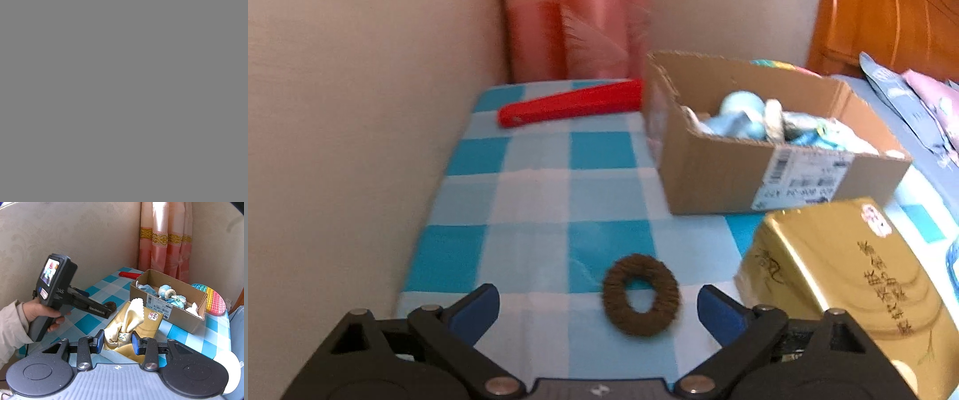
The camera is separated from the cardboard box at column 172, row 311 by 27.0 cm.
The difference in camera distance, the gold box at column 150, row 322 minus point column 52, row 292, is 7.6 cm.
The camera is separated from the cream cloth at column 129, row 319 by 12.8 cm.
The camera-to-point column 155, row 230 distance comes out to 42.3 cm.
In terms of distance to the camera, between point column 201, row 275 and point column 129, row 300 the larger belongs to point column 201, row 275.
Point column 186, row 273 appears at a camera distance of 90.2 cm.
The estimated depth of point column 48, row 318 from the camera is 18.8 cm.
